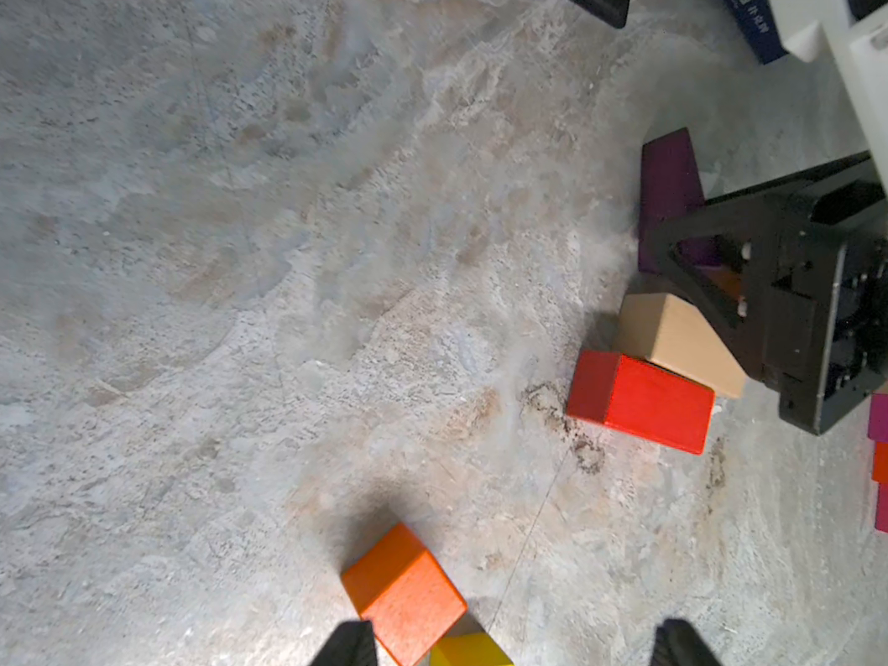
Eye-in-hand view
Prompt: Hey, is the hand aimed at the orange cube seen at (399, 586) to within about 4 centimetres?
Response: No.

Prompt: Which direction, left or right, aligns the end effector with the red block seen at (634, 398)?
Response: Right.

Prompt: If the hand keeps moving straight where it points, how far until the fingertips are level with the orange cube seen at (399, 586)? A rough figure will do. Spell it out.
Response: Seven centimetres.

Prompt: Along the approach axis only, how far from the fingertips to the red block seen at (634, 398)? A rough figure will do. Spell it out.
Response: Fourteen centimetres.

